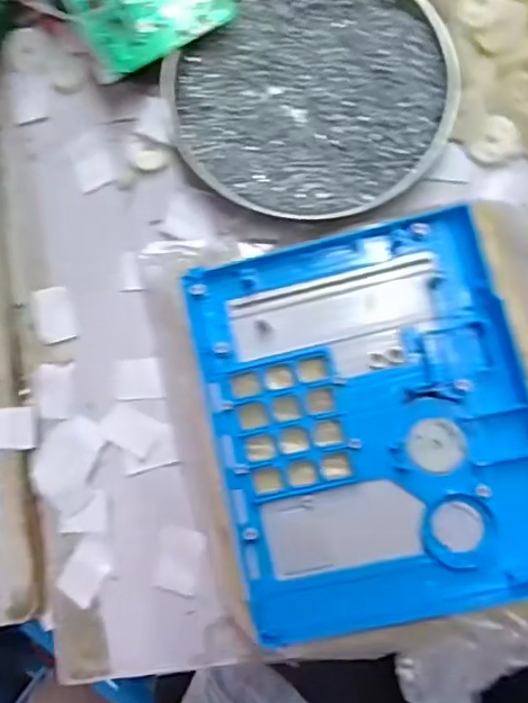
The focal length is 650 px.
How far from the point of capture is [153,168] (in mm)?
340

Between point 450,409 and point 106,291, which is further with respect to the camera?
point 106,291

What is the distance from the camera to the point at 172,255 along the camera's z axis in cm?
30.8

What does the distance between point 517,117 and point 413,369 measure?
0.135 metres

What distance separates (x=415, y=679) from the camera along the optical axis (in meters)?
0.286

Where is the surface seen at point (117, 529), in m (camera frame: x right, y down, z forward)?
(-0.074, 0.089, 0.329)

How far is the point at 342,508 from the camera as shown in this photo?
11.54 inches

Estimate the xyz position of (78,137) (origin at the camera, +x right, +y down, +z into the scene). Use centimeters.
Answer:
(-10.1, -11.7, 34.4)

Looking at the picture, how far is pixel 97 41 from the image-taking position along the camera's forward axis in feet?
0.993

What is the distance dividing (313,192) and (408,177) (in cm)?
4.6

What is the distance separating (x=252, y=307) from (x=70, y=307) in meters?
0.106

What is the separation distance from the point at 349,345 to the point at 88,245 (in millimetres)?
151

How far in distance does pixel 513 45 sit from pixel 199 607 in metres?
0.308

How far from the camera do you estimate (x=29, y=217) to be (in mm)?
346

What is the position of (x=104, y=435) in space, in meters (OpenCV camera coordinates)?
(-0.081, 0.043, 0.330)

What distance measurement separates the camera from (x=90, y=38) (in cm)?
30.2

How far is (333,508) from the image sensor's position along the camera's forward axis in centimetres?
29.3

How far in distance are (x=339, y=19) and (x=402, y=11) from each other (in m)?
0.031

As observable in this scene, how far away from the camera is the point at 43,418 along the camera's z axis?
1.084 feet

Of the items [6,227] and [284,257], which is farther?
[6,227]
